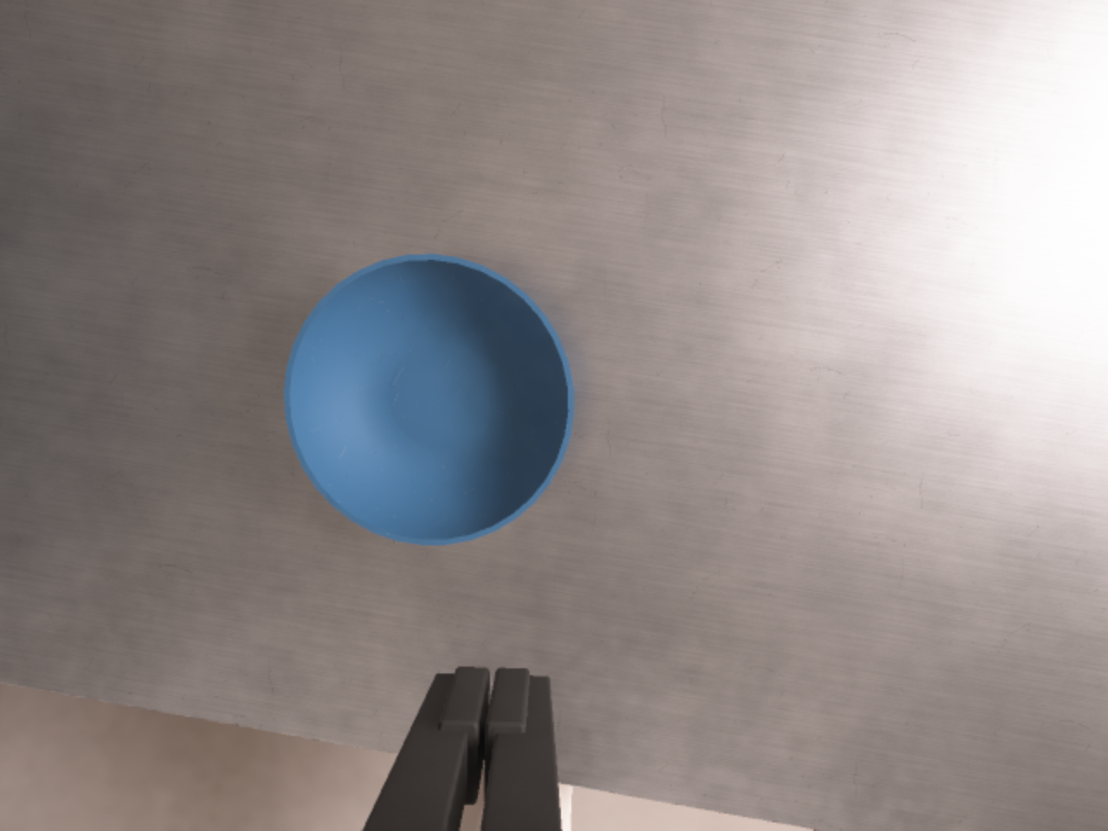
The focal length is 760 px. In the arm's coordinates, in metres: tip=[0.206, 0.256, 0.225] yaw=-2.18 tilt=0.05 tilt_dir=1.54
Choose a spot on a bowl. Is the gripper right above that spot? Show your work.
Bowl: at (428, 399)
Where the gripper would land: (557, 456)
Error right in the picture ≈ -0.074 m
Error up in the picture ≈ 0.024 m
Picture right, in the arm's axes = (cos(yaw), sin(yaw)) = (cos(-2.18), sin(-2.18)) = (-0.572, -0.820)
Picture up, in the arm's axes = (-sin(yaw), cos(yaw)) = (0.820, -0.572)
Move = error right × picture right + error up × picture up = -0.074 × (-0.572, -0.820) + 0.024 × (0.820, -0.572) = (0.062, 0.047) m
Goal = tip + move = (0.206, 0.256) + (0.062, 0.047) = (0.268, 0.303) m
Length of the move = √(0.062² + 0.047²) = 0.078 m
Lined up (within 0.02 m)? 0.078 ≥ 0.02, so no
